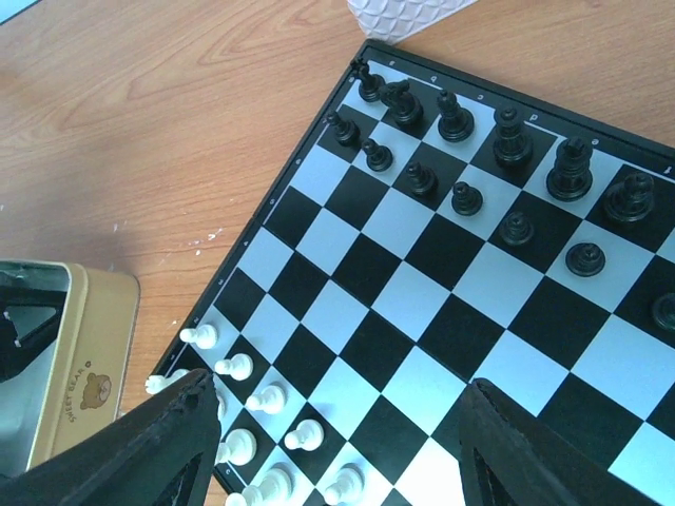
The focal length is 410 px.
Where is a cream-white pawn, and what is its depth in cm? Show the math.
Position in the image: (308, 436)
Edges: (303, 421), (303, 449)
Size in pixels = 449 - 421 = 28 px
True size ≈ 1.4 cm
Depth = focal length · true size / size in pixels = 410 · 1.4 / 28 = 20.5 cm
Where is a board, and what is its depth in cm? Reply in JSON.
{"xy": [369, 297], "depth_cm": 23.1}
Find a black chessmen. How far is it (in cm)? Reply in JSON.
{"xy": [571, 178], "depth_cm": 18.3}
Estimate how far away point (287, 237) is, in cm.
26.4
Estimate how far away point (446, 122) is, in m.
0.219
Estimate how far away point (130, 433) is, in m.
0.061
